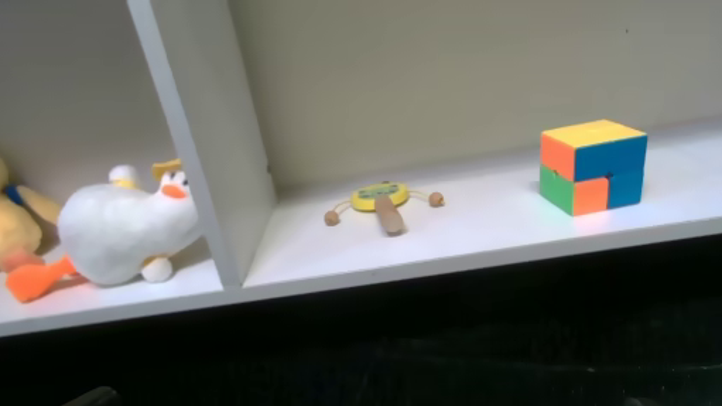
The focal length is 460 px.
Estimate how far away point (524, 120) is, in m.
0.468
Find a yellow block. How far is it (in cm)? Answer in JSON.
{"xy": [581, 135], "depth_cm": 32.6}
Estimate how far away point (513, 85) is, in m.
0.452
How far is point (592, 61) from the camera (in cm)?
44.3
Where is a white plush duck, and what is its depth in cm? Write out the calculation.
Location: (126, 227)
Edge pixels: (93, 185), (107, 285)
Apparent span = √((107 − 93)² + (285 − 185)²) = 101 px
Actual span ≈ 7.4 cm
Depth = focal length × actual span / apparent span = 460 × 7.4 / 101 = 33.7 cm
